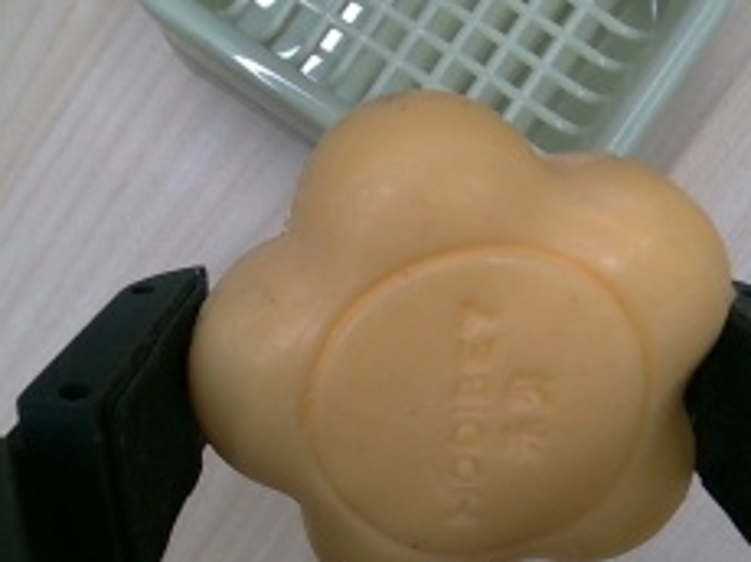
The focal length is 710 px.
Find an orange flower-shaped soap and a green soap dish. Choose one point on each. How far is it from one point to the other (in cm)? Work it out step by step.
Orange flower-shaped soap: at (455, 338), depth ≈ 7.6 cm
Green soap dish: at (553, 21), depth ≈ 16.8 cm
Difference across the image ≈ 8.0 cm
Depth difference = 16.8 − 7.6 = 9.2 cm
Total distance = √(difference across the image² + depth difference²) = √(8.0² + 9.2²) = 12.2 cm
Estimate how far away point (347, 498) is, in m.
0.08
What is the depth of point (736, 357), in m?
0.09
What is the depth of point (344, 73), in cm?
17.3
